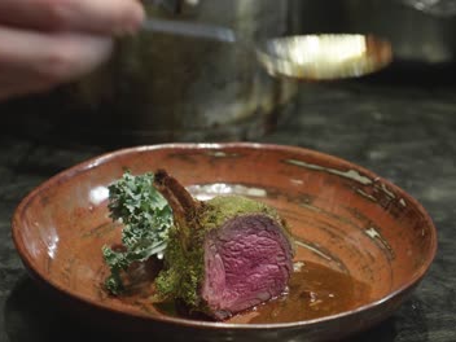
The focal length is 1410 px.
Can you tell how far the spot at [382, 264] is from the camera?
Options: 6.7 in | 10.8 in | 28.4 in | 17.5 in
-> 28.4 in
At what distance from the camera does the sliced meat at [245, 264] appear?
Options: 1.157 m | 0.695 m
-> 0.695 m
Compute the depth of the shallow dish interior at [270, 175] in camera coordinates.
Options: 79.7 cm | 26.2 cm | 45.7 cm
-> 79.7 cm
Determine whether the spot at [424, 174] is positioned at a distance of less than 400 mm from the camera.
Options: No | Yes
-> No
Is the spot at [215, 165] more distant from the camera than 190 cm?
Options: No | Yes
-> No
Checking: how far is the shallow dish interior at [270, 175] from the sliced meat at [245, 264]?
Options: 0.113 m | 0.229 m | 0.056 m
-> 0.113 m
